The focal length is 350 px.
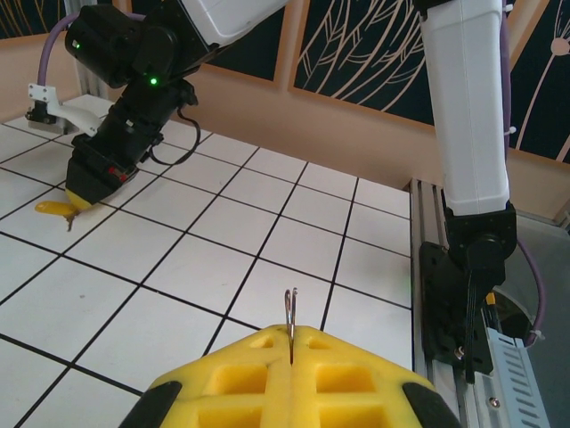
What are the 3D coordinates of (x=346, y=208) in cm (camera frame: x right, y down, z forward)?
(10.4, -1.3, 57.6)

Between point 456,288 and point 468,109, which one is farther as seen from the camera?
point 456,288

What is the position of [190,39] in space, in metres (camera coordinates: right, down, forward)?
(-0.086, -0.163, 0.324)

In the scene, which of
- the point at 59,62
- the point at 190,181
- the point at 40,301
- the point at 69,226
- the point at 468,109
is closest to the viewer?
the point at 468,109

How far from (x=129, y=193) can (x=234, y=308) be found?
24.5 centimetres

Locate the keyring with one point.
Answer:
[291,312]

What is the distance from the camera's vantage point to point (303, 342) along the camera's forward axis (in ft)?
0.263

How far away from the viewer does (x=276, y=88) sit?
2.271ft

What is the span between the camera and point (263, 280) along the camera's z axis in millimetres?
417

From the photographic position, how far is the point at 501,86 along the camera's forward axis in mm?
294

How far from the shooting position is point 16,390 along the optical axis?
0.277 m

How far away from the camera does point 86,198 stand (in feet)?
1.379

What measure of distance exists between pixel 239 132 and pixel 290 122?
0.119 m

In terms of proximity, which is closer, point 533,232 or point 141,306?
point 141,306

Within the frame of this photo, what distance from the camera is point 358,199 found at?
0.606 m

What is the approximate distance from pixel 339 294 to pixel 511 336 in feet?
0.701

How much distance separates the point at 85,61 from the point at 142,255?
0.720 feet

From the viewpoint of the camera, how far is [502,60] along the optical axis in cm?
28.5
